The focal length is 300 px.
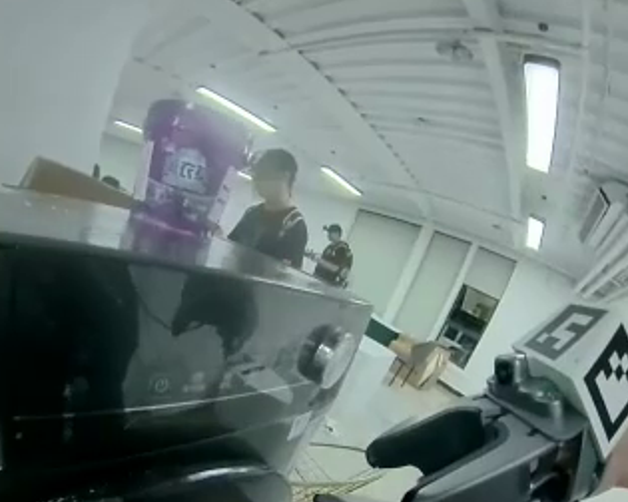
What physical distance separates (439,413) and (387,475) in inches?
87.64

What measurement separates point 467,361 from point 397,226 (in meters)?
2.561

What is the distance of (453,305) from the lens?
515.4 centimetres

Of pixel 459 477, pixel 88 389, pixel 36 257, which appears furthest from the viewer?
pixel 459 477

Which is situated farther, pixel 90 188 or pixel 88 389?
pixel 90 188

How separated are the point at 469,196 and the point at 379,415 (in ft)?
10.172

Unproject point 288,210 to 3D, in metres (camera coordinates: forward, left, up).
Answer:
(1.595, 0.126, 0.208)

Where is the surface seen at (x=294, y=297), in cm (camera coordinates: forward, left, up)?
(24.2, 1.5, -3.6)

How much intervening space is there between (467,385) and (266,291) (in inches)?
211.44

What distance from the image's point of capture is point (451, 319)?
5131mm

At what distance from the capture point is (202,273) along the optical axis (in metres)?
0.166

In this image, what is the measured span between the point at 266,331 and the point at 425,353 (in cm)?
424.5

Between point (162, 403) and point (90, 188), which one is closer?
point (162, 403)

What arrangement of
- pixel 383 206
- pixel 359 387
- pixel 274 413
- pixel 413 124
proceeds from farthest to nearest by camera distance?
1. pixel 383 206
2. pixel 413 124
3. pixel 359 387
4. pixel 274 413

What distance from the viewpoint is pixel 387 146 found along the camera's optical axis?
3.998 m

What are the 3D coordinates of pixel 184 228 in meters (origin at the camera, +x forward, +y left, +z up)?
(0.399, 0.173, 0.039)

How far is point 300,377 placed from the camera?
11.22 inches

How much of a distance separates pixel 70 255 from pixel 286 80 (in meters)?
3.565

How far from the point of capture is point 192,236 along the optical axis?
398mm

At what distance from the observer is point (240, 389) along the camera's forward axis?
0.213 meters

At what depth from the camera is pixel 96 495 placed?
11.0 cm

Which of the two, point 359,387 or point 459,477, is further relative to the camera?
point 359,387

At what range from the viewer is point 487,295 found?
196.65 inches
